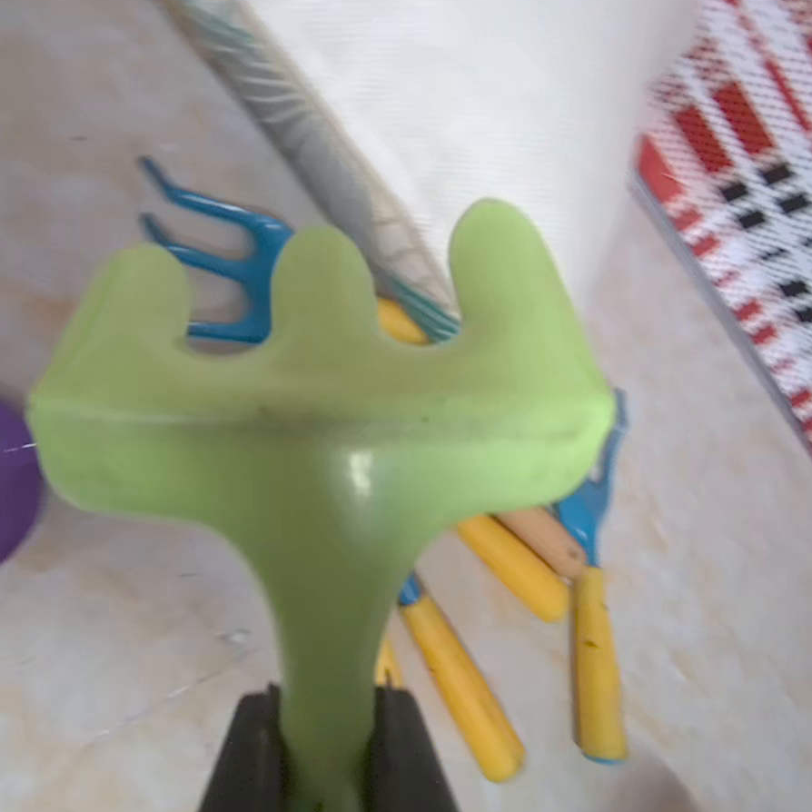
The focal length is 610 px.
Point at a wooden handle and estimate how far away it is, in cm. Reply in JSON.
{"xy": [467, 694], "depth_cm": 30.9}
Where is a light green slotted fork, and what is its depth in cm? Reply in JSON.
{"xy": [327, 444], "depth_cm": 7.2}
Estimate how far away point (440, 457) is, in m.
0.073
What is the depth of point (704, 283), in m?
0.567
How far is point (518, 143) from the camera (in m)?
0.225
